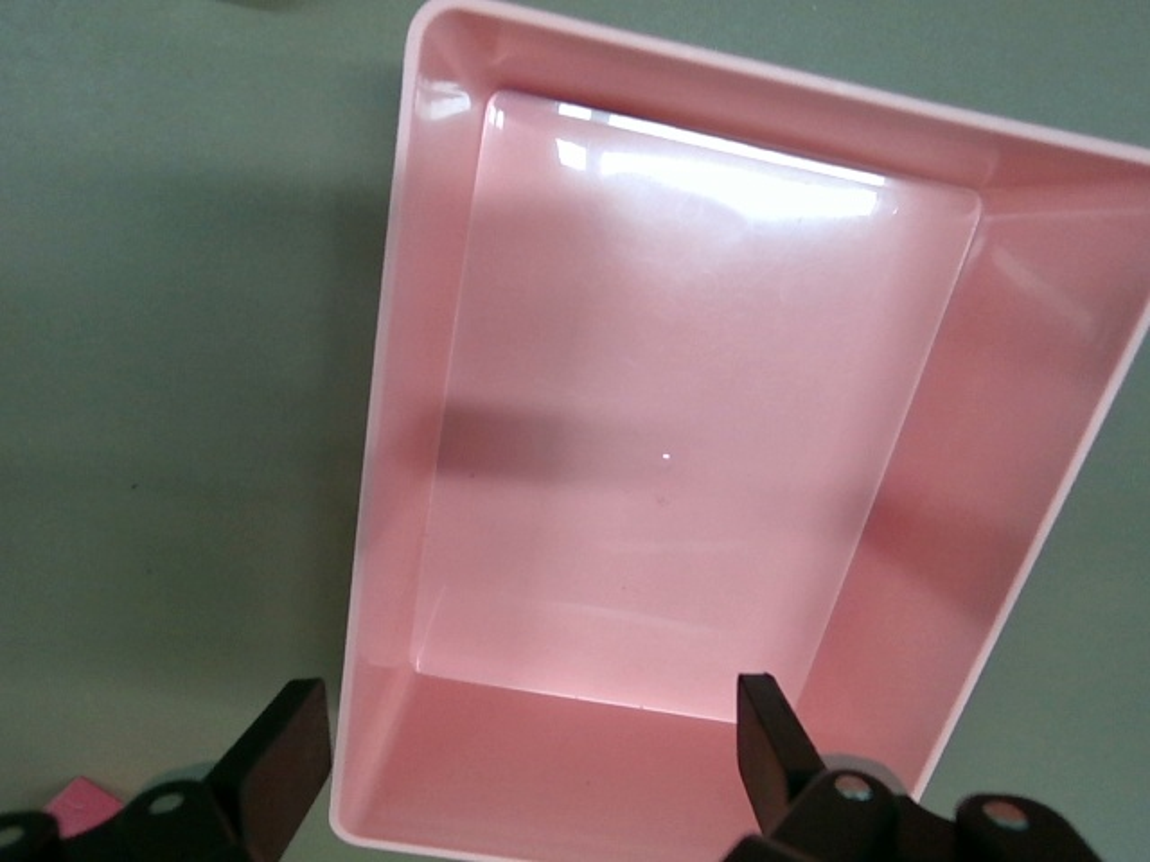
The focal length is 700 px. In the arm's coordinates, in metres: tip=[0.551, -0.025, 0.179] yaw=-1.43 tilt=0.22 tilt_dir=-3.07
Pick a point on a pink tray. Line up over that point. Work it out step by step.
Pink tray: pixel (387, 360)
Spot straight below the gripper: (557, 432)
Error right in the image ≈ -0.052 m
Error up in the image ≈ 0.059 m
Image right, in the arm's axes = (cos(yaw), sin(yaw)) = (cos(-1.43), sin(-1.43)) = (0.140, -0.990)
Image up, in the arm's axes = (-sin(yaw), cos(yaw)) = (0.990, 0.140)
Move = error right × image right + error up × image up = -0.052 × (0.140, -0.990) + 0.059 × (0.990, 0.140) = (0.051, 0.060) m
Target = tip + move = (0.551, -0.025) + (0.051, 0.060) = (0.602, 0.035) m
Distance to move = √(0.051² + 0.060²) = 0.079 m
Lined up already (within 0.02 m)? 0.079 ≥ 0.02, so no
